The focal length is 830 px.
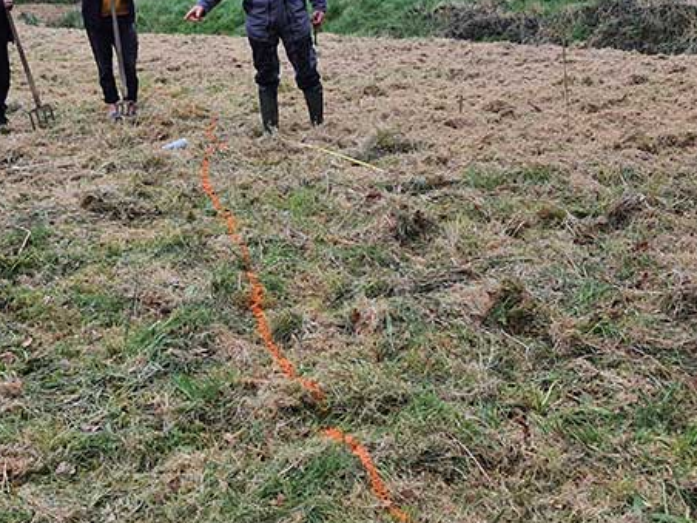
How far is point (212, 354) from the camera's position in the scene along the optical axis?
285 cm

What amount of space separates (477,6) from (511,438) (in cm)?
1119

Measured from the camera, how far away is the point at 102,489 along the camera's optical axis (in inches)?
85.1

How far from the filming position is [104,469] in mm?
2246

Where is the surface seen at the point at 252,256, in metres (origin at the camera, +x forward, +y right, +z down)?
(3.57, -0.42, -0.02)

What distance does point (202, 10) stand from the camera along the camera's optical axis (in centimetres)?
544

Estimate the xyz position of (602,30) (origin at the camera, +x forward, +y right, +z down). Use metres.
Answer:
(10.70, 3.19, -2.94)

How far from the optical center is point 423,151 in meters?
4.98

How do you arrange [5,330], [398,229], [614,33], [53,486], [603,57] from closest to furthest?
1. [53,486]
2. [5,330]
3. [398,229]
4. [603,57]
5. [614,33]

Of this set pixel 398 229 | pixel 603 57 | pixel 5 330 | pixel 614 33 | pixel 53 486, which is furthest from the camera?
pixel 614 33

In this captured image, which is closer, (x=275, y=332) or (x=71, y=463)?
(x=71, y=463)

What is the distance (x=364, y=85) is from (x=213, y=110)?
1.56 metres

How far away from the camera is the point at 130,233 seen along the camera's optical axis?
378cm

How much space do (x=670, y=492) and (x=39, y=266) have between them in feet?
8.28

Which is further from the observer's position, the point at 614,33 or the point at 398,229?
the point at 614,33

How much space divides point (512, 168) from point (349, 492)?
8.93ft

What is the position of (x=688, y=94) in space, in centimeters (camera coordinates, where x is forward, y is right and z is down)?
(604, 238, -118)

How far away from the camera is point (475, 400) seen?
259 cm

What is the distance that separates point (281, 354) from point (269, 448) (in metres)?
0.52

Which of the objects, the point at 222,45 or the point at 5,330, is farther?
the point at 222,45

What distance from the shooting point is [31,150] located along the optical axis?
5146 mm

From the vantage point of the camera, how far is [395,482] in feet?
7.28

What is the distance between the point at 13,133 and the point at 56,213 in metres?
2.00
